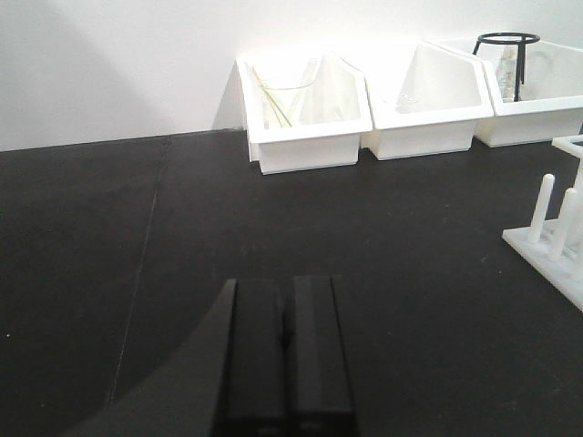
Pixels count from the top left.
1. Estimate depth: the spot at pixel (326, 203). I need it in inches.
It's about 20.6 in away.
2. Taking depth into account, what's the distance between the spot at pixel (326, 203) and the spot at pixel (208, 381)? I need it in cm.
The distance is about 45.1 cm.
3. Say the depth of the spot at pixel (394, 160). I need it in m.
Close to 0.620 m.
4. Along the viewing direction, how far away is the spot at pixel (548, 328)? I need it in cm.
Its depth is about 33.6 cm.
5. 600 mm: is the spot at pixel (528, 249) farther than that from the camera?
nope
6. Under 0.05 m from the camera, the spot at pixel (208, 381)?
nope
